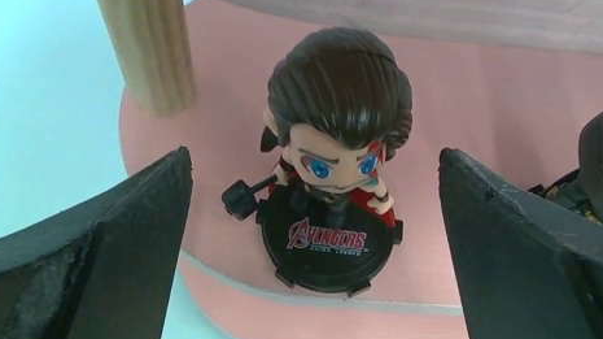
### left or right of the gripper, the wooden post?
Left.

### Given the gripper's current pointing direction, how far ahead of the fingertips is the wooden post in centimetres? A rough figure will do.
~6 cm.

